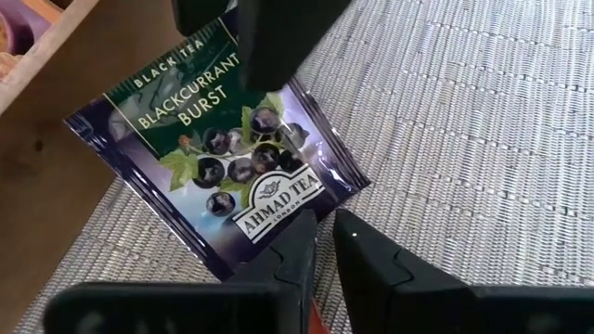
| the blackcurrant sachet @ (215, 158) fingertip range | 4.6 centimetres |
